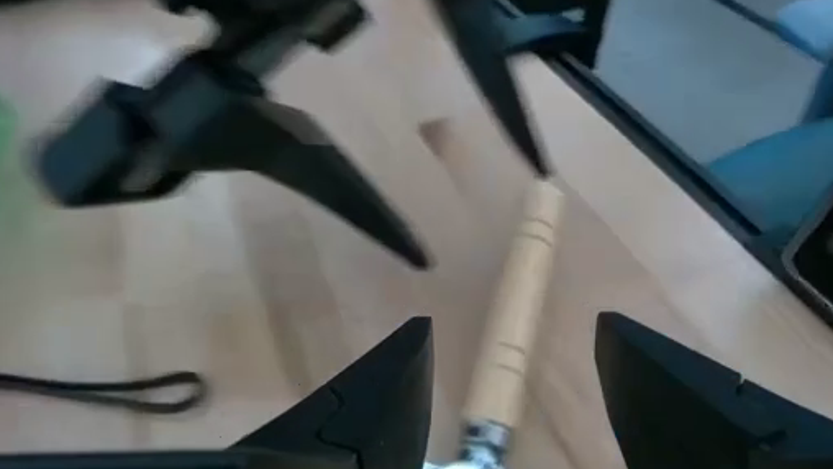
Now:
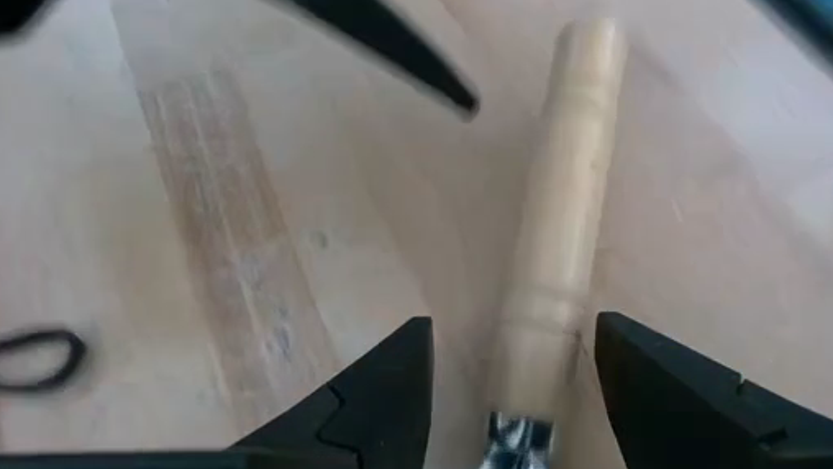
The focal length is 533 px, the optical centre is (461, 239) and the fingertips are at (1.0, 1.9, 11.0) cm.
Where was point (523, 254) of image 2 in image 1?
[488, 327]
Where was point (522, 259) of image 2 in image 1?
[488, 331]
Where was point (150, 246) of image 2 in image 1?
[246, 324]
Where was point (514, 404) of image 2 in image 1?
[483, 417]
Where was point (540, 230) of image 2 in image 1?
[499, 312]
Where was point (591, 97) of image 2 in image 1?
[537, 232]
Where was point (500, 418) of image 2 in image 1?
[469, 425]
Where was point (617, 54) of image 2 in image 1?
[552, 208]
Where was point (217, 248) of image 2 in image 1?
[290, 325]
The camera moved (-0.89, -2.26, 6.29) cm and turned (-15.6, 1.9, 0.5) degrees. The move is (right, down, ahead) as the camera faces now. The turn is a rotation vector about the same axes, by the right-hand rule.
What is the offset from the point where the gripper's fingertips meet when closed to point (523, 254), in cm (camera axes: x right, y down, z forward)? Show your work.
Same point in image 1: (488, 327)
Lens distortion: small
Corrected for the turn = (488, 327) rotated by (15.6, -1.9, -0.5) degrees = (470, 181)
Parallax in y = 181 - 254 = -73 px
Pixels from centre = 181 - 239 = -58 px
Depth = (focal length · move down - pixels from centre · move ahead) / parallax = (533 · (-2.26) - (-58) · 6.29) / (-73) = (-1204.58 - (-364.82)) / (-73) = -839.76 / (-73) = 11.5 cm
Right of the camera = (x - centre x) · depth / focal length = (523 - 461) · 11.5 / 533 = 1.3 cm
Down from the camera = (y - centre y) · depth / focal length = (254 - 239) · 11.5 / 533 = 0.3 cm
Offset = (right, down, depth) - fingertips = (1.3, 0.3, 11.5) - (1.0, 1.9, 11.0) = (0.3, -1.6, 0.5) cm
Between the fingers? maybe
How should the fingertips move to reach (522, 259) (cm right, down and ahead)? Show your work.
Same point in image 1: (488, 331)
Lens distortion: small
Corrected for the turn = (488, 331) rotated by (15.6, -1.9, -0.5) degrees = (470, 185)
Parallax in y = 185 - 259 = -74 px
Pixels from centre = 185 - 239 = -54 px
Depth = (focal length · move down - pixels from centre · move ahead) / parallax = (533 · (-2.26) - (-54) · 6.29) / (-74) = (-1204.58 - (-339.66)) / (-74) = -864.92 / (-74) = 11.7 cm
Right of the camera = (x - centre x) · depth / focal length = (522 - 461) · 11.7 / 533 = 1.3 cm
Down from the camera = (y - centre y) · depth / focal length = (259 - 239) · 11.7 / 533 = 0.4 cm
Offset = (right, down, depth) - fingertips = (1.3, 0.4, 11.7) - (1.0, 1.9, 11.0) = (0.3, -1.5, 0.7) cm
Between the fingers? maybe
